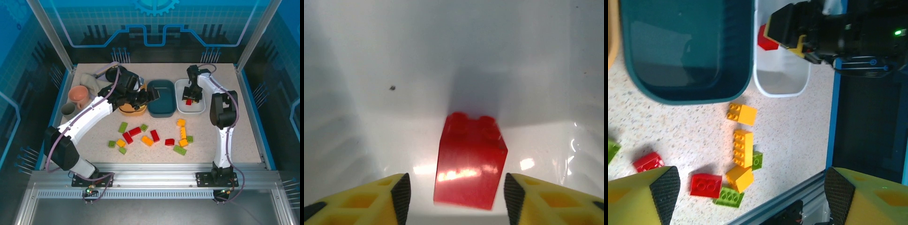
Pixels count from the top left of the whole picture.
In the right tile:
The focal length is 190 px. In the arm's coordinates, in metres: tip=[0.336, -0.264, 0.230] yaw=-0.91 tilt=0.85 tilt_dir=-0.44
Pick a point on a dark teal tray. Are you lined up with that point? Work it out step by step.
Dark teal tray: pixel (685, 46)
Going straight down, the gripper lands at: (633, 117)
Gap right in the picture ≈ 0.071 m
Gap up in the picture ≈ 0.097 m
Picture right, in the arm's axes = (cos(yaw), sin(yaw)) = (cos(-0.91), sin(-0.91)) = (0.614, -0.790)
Picture up, in the arm's axes = (-sin(yaw), cos(yaw)) = (0.790, 0.614)
Move = gap right × picture right + gap up × picture up = 0.071 × (0.614, -0.790) + 0.097 × (0.790, 0.614) = (0.120, 0.003) m
Target = tip + move = (0.336, -0.264) + (0.120, 0.003) = (0.456, -0.261) m
Length of the move = √(0.120² + 0.003²) = 0.120 m
Lined up (within 0.02 m)? 0.120 ≥ 0.02, so no
